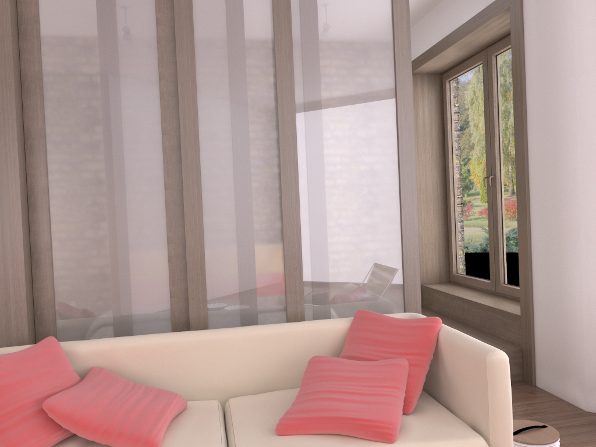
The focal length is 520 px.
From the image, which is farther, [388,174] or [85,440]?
[388,174]

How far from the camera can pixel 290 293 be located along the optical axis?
2887mm

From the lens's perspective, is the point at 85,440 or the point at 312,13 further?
the point at 312,13

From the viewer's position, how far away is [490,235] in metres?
4.79

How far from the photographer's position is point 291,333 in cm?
264

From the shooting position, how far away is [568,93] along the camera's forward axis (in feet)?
10.7

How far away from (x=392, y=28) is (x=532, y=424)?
2.20 metres

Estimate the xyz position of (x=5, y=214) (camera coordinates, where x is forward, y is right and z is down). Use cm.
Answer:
(260, -147, -5)

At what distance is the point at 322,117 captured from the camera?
292 centimetres

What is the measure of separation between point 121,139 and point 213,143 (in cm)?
49

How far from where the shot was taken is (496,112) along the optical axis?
182 inches

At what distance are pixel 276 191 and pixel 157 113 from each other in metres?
0.78

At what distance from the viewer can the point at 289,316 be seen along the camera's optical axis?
2.89 m

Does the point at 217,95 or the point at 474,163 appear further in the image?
the point at 474,163

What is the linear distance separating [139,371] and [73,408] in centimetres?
49

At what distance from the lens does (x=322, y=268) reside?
115 inches

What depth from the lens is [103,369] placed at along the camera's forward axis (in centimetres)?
242

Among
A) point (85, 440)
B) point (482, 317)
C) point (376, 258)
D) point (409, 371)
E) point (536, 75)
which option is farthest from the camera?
point (482, 317)

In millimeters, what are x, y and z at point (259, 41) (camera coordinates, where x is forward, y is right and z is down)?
(2898, -214, -1021)

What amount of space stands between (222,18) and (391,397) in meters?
2.15

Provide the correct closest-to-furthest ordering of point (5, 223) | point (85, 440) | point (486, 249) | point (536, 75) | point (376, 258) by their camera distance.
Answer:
1. point (85, 440)
2. point (5, 223)
3. point (376, 258)
4. point (536, 75)
5. point (486, 249)

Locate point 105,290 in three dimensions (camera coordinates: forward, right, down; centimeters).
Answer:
(280, -105, 36)

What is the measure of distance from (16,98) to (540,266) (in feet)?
11.2
